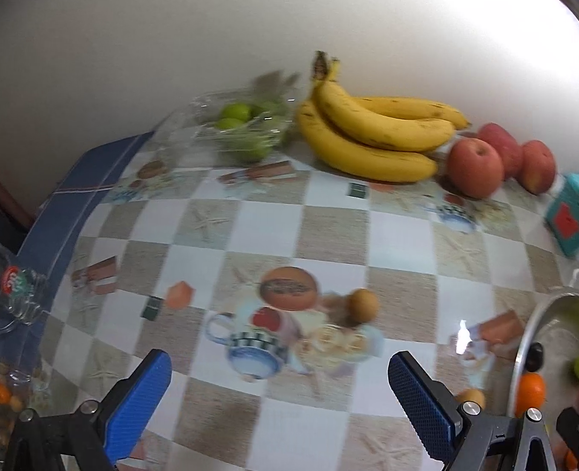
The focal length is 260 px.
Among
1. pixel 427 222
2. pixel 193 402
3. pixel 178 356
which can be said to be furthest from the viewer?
pixel 427 222

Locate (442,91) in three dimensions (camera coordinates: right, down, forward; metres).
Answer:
(0.222, -0.218, 0.294)

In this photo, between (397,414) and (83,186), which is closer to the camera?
(397,414)

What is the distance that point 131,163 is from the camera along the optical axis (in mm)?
387

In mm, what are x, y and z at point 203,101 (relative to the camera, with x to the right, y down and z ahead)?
(-136, -225, 376)

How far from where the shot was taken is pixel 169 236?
269mm

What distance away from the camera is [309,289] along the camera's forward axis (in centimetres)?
21.8

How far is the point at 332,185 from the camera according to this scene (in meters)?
0.283

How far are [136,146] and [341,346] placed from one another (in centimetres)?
48.6

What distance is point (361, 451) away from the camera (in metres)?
0.136

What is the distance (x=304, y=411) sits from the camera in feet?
0.527

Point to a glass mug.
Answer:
[11,288]

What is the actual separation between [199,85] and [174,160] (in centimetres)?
14.2

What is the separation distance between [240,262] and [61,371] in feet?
0.845

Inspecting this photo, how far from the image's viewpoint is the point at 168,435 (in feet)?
0.498

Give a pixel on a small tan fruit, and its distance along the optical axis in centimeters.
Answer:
(364, 307), 18.4 centimeters

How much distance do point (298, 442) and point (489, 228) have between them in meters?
0.285

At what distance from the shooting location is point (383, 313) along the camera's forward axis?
0.198 metres

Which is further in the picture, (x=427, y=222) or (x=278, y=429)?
(x=427, y=222)
